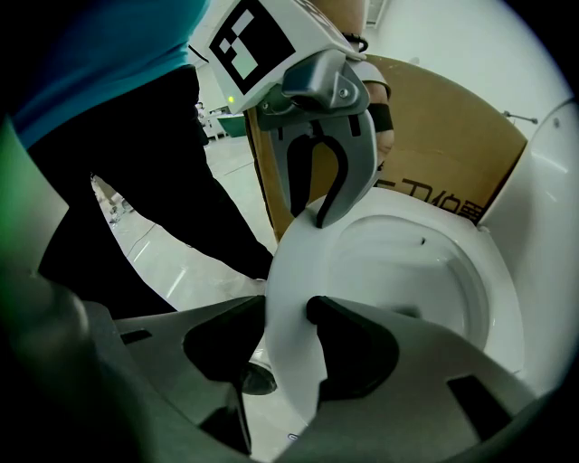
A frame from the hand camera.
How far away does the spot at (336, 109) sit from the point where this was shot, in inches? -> 2.7
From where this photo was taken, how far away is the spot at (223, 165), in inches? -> 67.5
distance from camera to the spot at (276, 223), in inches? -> 16.5
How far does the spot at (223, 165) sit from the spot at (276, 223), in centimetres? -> 184.0
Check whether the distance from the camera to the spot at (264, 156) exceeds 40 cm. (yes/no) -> No
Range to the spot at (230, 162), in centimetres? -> 175.1
